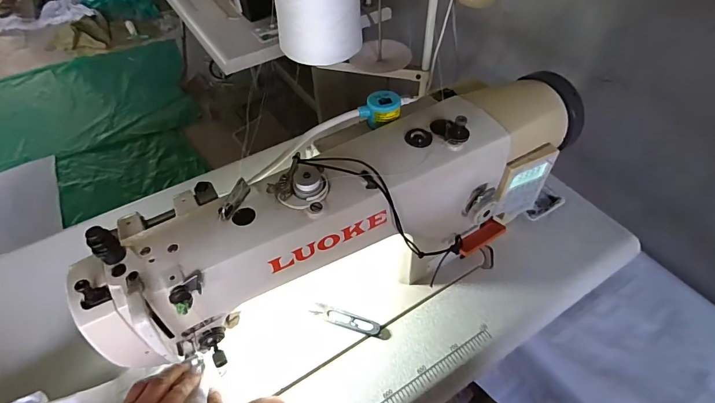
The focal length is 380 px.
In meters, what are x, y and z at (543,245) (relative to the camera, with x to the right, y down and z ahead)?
(0.284, 0.067, 0.582)

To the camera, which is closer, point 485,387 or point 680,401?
point 680,401

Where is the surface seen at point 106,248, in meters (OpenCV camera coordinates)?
(-0.201, 0.037, 0.305)

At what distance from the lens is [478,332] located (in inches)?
19.78

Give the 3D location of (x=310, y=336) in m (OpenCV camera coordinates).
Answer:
(-0.062, 0.178, 0.504)

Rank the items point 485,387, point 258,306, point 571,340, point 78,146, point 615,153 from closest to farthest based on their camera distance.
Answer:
1. point 258,306
2. point 571,340
3. point 485,387
4. point 615,153
5. point 78,146

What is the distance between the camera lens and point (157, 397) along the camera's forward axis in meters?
0.401

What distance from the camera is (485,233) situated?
0.527 meters

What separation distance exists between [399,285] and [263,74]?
1.758 meters

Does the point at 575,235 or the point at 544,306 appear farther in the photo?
the point at 575,235

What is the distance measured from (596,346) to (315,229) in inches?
24.49

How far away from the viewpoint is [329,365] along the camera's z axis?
0.484 meters

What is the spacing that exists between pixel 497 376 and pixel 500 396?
0.055 metres

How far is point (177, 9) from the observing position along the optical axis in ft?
4.157

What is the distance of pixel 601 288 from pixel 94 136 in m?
2.262

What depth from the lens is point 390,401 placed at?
450 millimetres

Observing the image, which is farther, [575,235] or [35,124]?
[35,124]

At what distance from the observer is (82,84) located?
2302 millimetres

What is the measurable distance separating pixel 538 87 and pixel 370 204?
0.280m

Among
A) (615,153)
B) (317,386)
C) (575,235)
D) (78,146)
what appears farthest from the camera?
(78,146)

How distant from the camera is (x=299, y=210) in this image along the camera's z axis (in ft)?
1.166

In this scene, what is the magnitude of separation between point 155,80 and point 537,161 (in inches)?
95.55

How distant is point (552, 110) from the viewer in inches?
18.89
